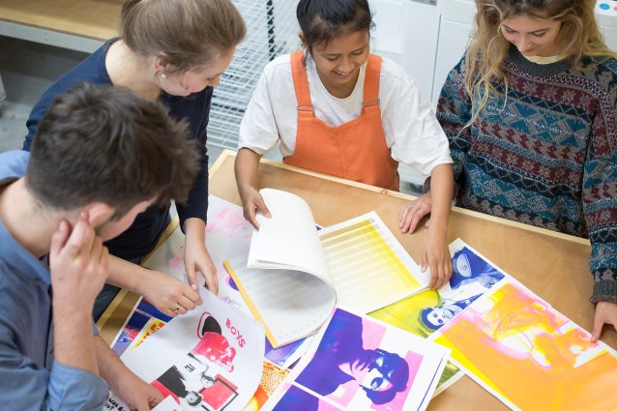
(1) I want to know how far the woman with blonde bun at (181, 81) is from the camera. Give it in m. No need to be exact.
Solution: The camera is 2.12 m from the woman with blonde bun at (181, 81).
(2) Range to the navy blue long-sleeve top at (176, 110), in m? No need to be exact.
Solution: Looks like 2.29 m.
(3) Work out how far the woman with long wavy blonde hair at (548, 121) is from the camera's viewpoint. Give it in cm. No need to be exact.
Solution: Maybe 231 cm.
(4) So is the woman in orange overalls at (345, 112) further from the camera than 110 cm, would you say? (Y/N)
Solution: Y
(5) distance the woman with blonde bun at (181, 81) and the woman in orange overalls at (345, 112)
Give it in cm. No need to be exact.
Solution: Somewhere around 49 cm.
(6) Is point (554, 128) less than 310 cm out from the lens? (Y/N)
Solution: Y
